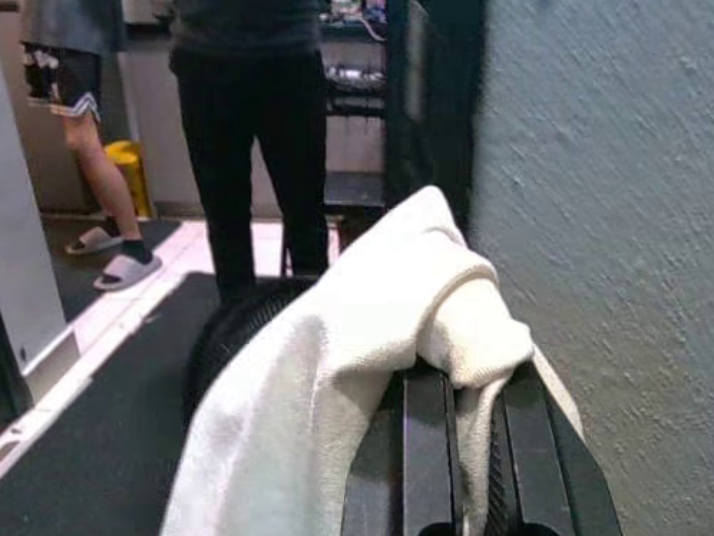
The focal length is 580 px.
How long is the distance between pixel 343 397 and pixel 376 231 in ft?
0.14

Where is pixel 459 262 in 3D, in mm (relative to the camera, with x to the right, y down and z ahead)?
(16, -1, 91)

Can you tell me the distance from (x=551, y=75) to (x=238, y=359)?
0.14 meters

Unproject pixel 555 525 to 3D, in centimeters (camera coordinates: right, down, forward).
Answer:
(2.3, 3.0, 6.6)

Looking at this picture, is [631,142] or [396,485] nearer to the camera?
[396,485]

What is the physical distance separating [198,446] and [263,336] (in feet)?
0.08

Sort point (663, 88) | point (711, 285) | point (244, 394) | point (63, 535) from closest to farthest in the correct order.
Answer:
point (244, 394) → point (663, 88) → point (711, 285) → point (63, 535)

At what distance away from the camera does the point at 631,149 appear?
19.1cm

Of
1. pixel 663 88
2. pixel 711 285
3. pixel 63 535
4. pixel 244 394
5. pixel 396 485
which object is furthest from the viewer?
pixel 63 535

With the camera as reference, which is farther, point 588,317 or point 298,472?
point 588,317

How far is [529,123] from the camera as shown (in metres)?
0.20

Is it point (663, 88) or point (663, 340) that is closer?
point (663, 88)

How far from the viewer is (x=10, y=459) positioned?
1212 millimetres

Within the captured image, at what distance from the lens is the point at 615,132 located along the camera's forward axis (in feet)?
0.62

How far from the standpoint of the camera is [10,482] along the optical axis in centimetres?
115.7

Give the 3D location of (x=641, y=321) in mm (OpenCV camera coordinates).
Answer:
(108, 20, 214)

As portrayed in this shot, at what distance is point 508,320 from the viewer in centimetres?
8.7

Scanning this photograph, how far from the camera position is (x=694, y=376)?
0.22m

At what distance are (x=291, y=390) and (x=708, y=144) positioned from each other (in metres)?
0.17

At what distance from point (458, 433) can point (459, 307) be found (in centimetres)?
1.8

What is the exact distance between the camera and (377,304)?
0.288ft

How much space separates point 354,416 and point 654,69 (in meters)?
0.16

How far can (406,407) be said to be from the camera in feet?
0.26
